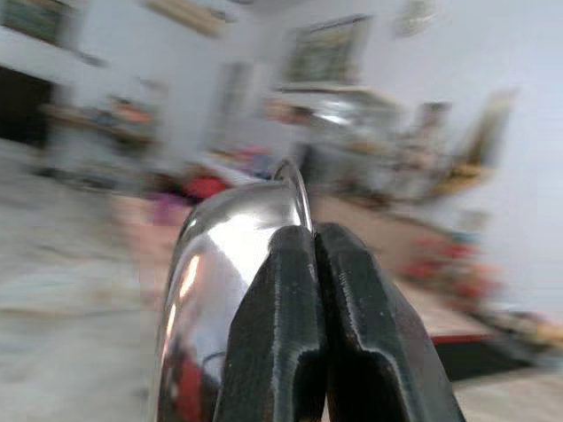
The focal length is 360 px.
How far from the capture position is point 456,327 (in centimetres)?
91.8

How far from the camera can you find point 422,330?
0.204 ft

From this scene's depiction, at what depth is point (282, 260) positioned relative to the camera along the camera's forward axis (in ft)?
0.226

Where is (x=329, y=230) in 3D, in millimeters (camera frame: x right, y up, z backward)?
(11, -5, -86)

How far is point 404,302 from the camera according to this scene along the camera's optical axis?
0.064 metres

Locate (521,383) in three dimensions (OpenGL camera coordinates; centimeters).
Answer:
(60.1, -43.2, -88.9)

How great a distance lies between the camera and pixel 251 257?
11.5 centimetres

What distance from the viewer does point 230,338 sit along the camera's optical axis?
0.205 ft

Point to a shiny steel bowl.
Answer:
[221, 266]

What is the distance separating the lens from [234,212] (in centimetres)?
13.0

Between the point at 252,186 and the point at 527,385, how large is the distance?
3.512 ft

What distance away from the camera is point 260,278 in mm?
68
